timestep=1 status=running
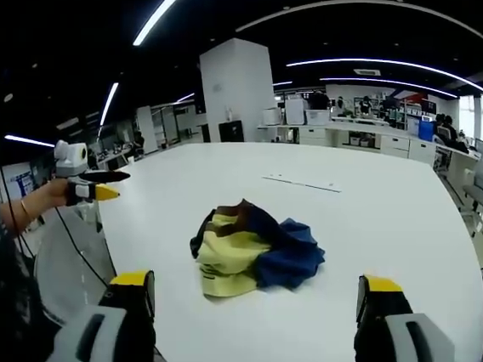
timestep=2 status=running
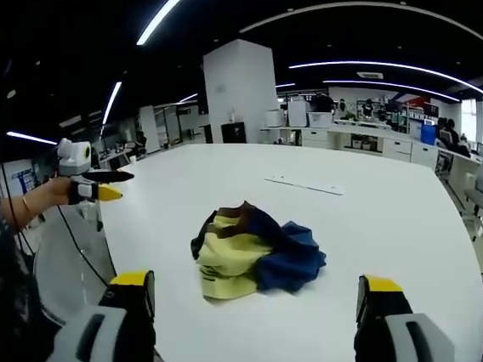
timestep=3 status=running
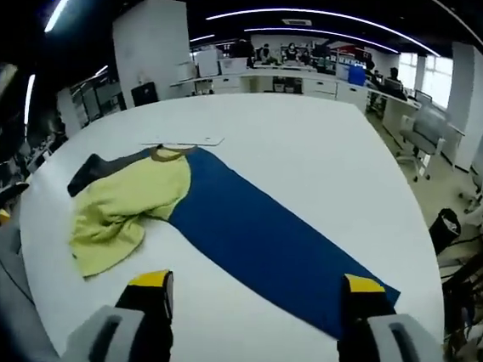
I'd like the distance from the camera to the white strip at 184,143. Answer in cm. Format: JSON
{"result_cm": 44.8}
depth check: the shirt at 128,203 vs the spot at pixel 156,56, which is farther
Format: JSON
{"result": "spot at pixel 156,56"}
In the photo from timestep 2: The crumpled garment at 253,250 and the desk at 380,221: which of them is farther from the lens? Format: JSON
{"result": "desk"}
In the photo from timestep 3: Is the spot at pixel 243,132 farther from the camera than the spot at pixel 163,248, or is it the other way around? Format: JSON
{"result": "spot at pixel 243,132"}
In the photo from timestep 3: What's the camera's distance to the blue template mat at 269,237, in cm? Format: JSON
{"result_cm": 21.1}
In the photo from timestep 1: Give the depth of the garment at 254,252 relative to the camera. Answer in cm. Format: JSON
{"result_cm": 26.0}
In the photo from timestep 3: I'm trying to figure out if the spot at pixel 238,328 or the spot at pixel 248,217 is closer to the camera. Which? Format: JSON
{"result": "spot at pixel 238,328"}
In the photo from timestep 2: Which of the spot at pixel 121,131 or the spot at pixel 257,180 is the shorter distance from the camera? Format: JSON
{"result": "spot at pixel 257,180"}
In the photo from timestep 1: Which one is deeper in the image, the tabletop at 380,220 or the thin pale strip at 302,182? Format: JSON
{"result": "thin pale strip"}
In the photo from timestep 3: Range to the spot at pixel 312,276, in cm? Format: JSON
{"result_cm": 16.4}
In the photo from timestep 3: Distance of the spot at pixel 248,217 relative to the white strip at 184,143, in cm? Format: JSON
{"result_cm": 30.2}
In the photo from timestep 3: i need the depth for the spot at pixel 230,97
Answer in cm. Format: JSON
{"result_cm": 79.2}
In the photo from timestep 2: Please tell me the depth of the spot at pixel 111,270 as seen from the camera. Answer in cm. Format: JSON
{"result_cm": 29.6}
